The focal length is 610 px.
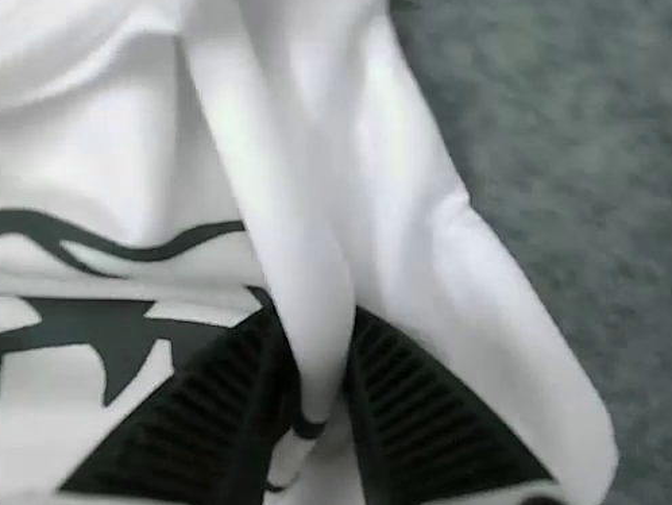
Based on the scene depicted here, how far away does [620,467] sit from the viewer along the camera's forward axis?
0.138m

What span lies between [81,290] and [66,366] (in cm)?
1.7

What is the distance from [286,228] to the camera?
11.3 centimetres

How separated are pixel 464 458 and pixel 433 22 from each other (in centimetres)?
7.1

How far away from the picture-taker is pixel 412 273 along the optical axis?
0.119 metres

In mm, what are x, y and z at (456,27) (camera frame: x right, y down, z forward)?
(21, -39, 104)

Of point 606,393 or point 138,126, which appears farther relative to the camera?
point 606,393

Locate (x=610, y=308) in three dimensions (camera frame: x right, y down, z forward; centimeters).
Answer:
(5.6, 1.1, 12.3)

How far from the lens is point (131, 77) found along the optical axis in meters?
0.107

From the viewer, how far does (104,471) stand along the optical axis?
87mm

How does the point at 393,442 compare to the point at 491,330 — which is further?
the point at 491,330

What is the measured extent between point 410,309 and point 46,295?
0.232ft

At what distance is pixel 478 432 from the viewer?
9.3 centimetres

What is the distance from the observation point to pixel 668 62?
4.03 inches

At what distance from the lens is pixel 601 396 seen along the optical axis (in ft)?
0.424

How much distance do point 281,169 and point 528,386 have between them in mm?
65

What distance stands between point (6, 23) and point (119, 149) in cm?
2.6

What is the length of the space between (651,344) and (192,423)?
0.302ft

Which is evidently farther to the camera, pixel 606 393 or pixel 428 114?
pixel 606 393

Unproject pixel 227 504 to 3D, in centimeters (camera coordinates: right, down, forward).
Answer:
(-1.5, 3.4, 8.5)

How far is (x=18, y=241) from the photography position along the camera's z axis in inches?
4.56
